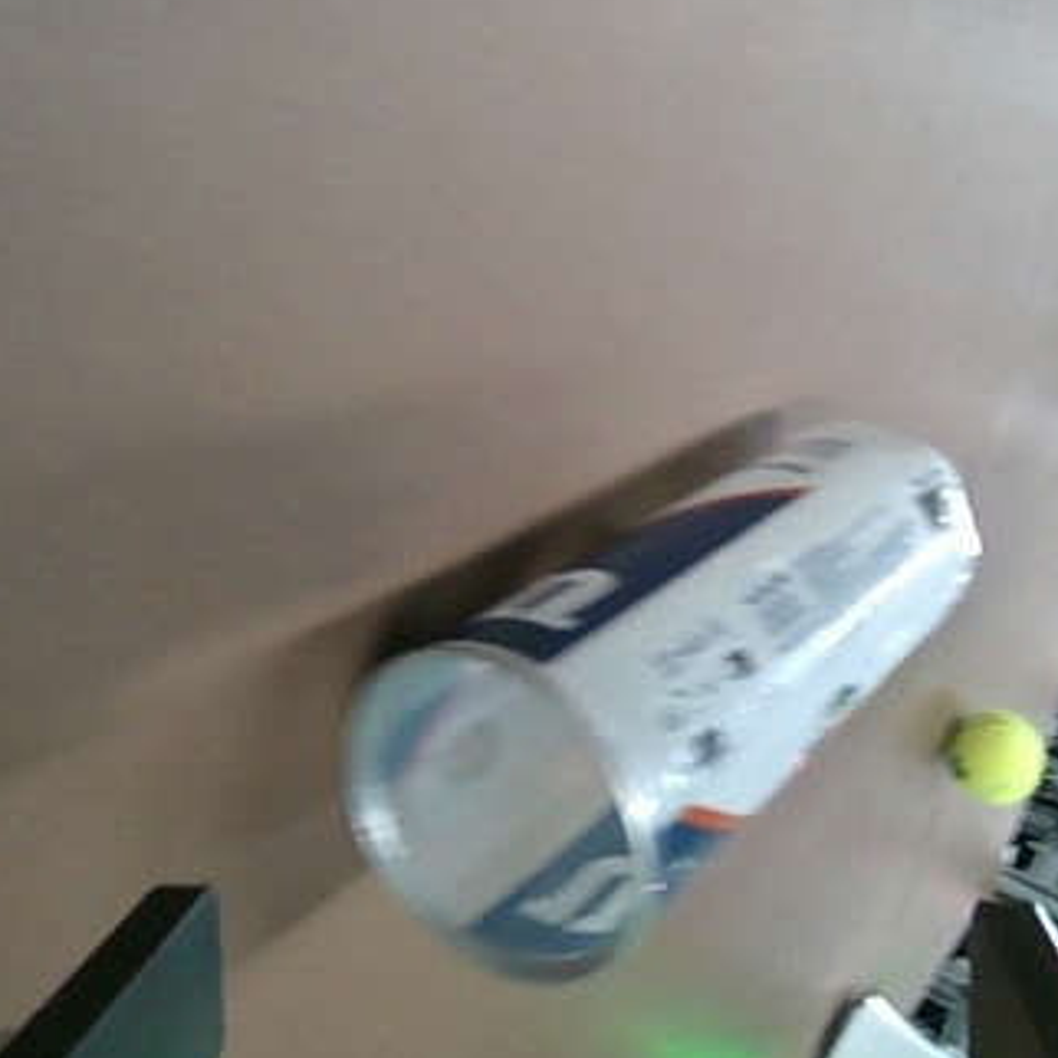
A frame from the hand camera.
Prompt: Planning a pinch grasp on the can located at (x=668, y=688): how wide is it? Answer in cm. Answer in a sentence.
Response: The width across the can located at (x=668, y=688) works out to 7.1 cm.

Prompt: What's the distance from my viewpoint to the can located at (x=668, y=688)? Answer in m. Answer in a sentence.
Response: In camera coordinates, the can located at (x=668, y=688) has a depth of 0.261 m.

